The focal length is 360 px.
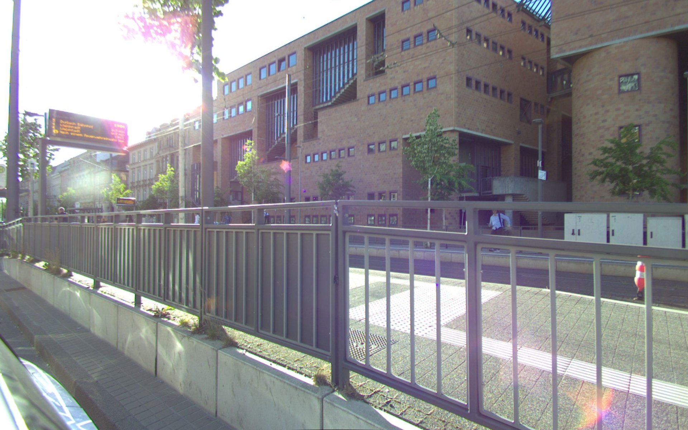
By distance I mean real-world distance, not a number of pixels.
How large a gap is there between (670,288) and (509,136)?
27350mm

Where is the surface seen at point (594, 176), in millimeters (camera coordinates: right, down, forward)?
(14679, -2056, 20492)

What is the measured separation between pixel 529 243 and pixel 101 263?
13.1m

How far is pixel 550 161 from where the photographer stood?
37.7m

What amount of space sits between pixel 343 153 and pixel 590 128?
20.4m

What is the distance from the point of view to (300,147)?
128ft

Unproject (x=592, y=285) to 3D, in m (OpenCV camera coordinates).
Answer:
(5.38, 1.47, 7.59)

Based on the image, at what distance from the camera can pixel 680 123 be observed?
23.2 meters

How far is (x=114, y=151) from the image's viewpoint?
29.7 feet

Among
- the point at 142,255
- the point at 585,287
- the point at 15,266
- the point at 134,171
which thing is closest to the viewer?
the point at 142,255

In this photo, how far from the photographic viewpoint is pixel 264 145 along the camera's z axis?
45231mm

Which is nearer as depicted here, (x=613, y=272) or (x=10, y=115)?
(x=613, y=272)

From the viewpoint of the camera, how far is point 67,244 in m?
5.59

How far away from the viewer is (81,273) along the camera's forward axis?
16.2ft

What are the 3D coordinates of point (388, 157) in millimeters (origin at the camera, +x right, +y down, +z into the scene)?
(4357, -4820, 31322)

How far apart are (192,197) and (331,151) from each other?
26.8 metres

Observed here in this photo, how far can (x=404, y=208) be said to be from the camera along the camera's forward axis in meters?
30.6

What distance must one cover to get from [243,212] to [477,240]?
3697 cm

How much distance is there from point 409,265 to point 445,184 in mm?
15428

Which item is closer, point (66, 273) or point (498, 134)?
point (66, 273)

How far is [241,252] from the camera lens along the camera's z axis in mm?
16192

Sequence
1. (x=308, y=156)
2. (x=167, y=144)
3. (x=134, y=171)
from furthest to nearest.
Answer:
(x=134, y=171) → (x=167, y=144) → (x=308, y=156)
